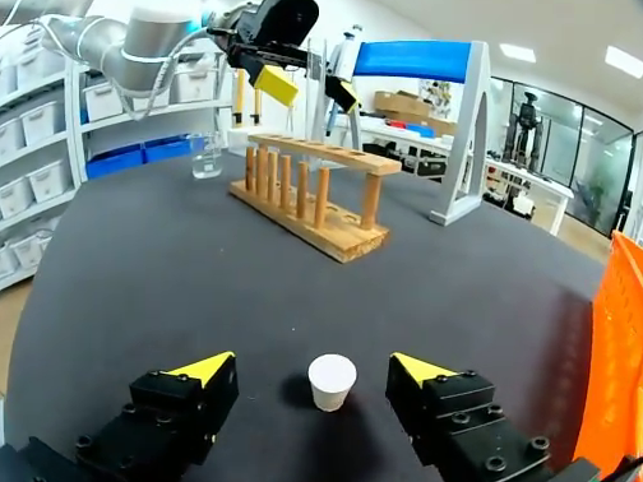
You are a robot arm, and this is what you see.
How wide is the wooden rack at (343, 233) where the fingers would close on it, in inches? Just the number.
3.7
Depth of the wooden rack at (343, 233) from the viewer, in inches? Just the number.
10.0
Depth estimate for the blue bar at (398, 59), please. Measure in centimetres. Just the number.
32.4
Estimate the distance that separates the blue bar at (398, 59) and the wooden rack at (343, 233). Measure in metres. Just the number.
0.322
